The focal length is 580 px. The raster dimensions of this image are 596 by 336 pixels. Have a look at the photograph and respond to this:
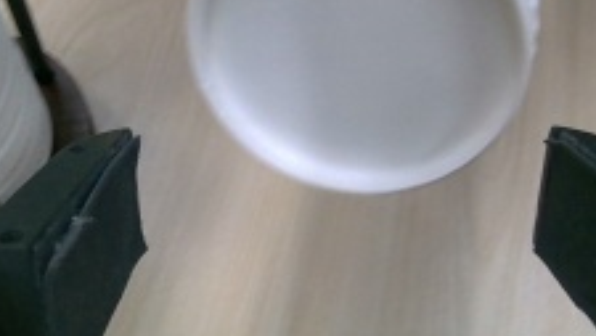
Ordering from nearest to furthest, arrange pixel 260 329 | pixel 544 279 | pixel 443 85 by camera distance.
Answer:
pixel 443 85
pixel 260 329
pixel 544 279

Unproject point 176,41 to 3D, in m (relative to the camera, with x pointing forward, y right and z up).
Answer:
(0.254, -0.055, 0.057)

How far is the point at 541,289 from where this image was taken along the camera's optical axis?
22.8 centimetres

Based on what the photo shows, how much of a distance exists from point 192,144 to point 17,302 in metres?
0.169

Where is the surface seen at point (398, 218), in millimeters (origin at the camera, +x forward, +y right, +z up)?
(232, 40, -20)

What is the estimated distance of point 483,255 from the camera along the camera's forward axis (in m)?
0.231

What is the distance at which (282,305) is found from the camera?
21.1cm

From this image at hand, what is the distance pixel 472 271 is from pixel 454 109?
0.145m

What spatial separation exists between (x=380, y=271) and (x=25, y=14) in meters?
0.156

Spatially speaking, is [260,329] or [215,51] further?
[260,329]

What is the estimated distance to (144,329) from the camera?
200 mm

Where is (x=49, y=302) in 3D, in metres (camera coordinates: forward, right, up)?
(0.067, -0.029, -0.016)

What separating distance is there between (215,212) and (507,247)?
0.117 meters

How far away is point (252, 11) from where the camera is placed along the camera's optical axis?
94mm

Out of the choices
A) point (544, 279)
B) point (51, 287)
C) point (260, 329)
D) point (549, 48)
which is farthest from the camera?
point (549, 48)

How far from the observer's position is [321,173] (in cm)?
10.9

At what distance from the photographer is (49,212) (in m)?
0.072

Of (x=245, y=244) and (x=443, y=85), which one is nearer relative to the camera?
(x=443, y=85)

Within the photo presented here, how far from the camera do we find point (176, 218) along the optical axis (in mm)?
219

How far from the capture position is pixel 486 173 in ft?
0.815

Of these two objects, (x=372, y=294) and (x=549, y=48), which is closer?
(x=372, y=294)
